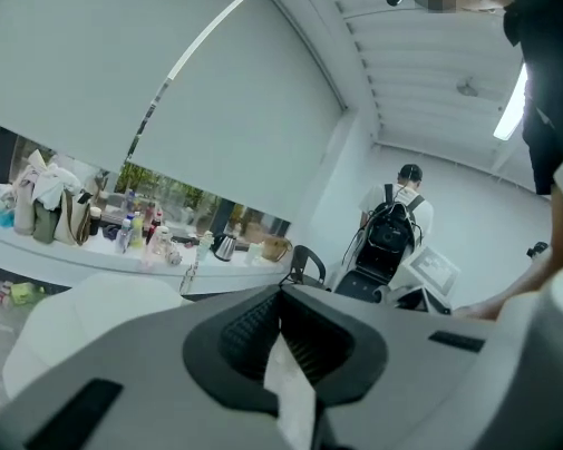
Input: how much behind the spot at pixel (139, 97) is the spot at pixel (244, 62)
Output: That's about 0.287 meters.
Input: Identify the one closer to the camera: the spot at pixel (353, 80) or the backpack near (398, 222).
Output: The backpack near (398, 222) is closest.
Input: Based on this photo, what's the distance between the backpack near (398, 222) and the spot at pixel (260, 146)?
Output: Estimated: 1.190 meters.
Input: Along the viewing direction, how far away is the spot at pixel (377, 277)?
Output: Looks like 0.942 meters.
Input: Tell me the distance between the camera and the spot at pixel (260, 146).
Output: Roughly 1.329 meters from the viewpoint.
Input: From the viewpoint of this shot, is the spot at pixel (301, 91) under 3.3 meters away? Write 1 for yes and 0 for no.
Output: 1
